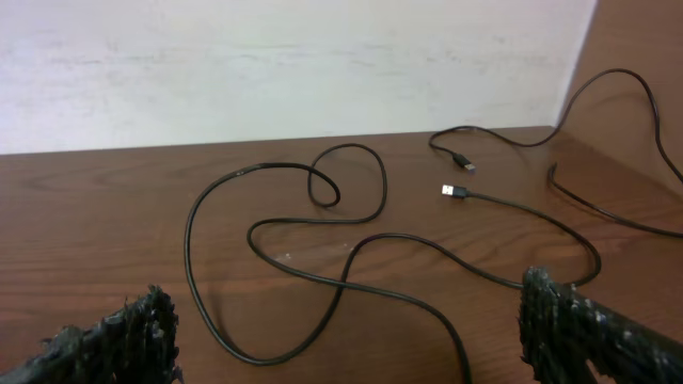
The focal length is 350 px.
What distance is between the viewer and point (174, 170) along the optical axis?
51.1cm

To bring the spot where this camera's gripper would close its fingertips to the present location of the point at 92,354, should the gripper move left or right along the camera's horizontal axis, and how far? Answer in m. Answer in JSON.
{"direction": "left", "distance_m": 0.047}

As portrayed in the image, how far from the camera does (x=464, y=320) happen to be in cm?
29.2

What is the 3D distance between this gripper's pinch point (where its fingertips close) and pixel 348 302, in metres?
0.22

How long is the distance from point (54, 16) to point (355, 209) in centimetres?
48.9

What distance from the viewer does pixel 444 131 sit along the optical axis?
64.8cm

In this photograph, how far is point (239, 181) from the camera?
483mm

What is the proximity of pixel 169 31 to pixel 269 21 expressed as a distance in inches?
5.74

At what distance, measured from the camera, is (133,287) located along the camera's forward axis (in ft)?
1.04

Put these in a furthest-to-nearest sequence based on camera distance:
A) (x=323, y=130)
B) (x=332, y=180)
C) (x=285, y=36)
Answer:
(x=323, y=130), (x=285, y=36), (x=332, y=180)

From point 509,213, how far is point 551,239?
0.183 feet

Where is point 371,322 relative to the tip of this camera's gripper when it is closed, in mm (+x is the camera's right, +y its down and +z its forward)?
(28, 76, 194)

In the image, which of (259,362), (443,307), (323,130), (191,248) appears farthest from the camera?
(323,130)

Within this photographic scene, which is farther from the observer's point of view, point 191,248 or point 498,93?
point 498,93

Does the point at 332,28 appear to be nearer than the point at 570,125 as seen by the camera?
Yes

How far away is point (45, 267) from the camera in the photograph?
339 mm

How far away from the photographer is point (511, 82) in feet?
2.05

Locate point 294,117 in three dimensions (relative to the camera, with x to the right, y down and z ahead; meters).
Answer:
(-0.076, -0.125, 0.598)

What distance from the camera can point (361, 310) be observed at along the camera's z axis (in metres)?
0.30

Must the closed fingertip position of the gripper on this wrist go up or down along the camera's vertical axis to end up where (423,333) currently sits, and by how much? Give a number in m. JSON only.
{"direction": "down", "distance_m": 0.082}

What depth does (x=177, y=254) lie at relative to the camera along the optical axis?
35.7cm

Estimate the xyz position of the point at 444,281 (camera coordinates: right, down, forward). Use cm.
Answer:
(10.1, 8.7, 33.0)

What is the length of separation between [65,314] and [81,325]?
24 millimetres

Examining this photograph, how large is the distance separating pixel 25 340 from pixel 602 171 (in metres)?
0.71

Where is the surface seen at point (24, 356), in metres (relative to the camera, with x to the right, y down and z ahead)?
(-0.237, 0.125, 0.259)

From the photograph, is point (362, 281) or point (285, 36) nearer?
point (362, 281)

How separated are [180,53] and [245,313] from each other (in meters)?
0.41
